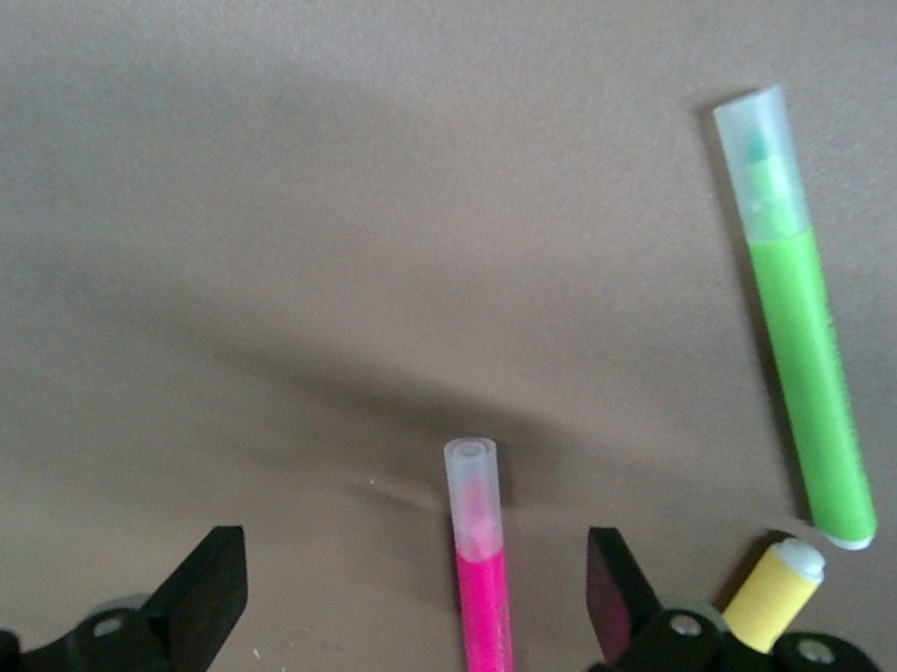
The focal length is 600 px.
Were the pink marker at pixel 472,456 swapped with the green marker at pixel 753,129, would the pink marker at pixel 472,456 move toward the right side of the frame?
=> yes
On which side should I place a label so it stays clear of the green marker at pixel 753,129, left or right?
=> left
